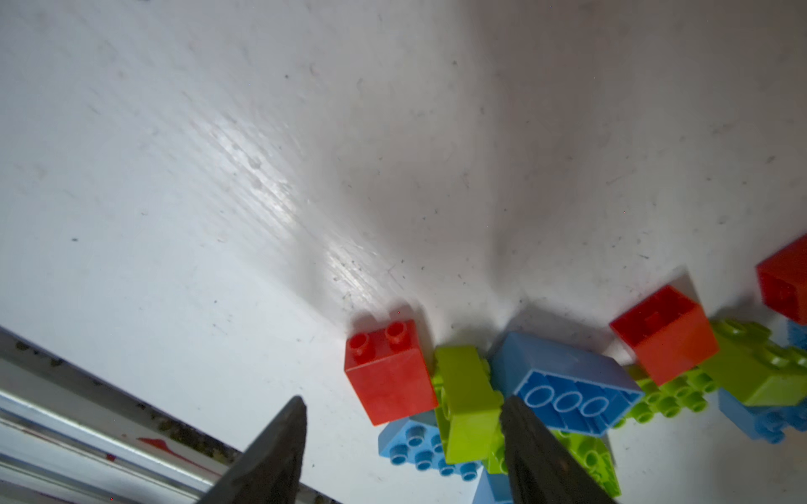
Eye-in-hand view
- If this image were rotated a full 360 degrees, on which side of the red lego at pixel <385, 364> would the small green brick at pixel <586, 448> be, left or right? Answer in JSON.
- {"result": "right"}
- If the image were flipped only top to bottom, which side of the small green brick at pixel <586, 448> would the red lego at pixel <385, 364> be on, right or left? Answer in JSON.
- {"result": "left"}
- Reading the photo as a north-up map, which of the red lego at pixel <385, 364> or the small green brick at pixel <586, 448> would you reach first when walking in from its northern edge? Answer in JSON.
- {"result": "the red lego"}
